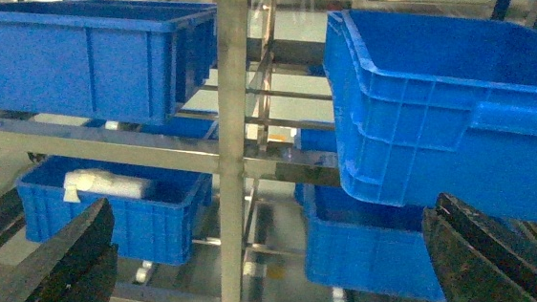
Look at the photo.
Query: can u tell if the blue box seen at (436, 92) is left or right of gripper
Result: Right
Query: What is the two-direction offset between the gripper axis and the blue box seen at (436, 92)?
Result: Right: 18.8 centimeters; down: 10.6 centimeters
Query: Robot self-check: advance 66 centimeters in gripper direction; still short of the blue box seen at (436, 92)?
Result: No
